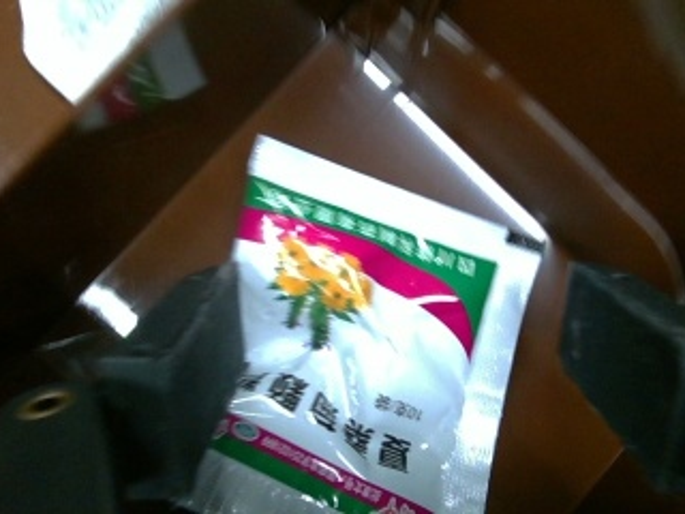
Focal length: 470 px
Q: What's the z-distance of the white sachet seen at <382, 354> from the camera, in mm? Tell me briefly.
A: Roughly 110 millimeters from the viewpoint.
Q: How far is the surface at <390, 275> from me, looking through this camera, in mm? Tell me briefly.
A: The depth is 111 millimeters.
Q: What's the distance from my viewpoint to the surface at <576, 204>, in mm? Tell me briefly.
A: Roughly 114 millimeters from the viewpoint.
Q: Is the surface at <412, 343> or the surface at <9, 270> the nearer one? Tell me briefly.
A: The surface at <9, 270>, it seems.
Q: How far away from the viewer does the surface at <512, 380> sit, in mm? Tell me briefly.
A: Looks like 114 millimeters.
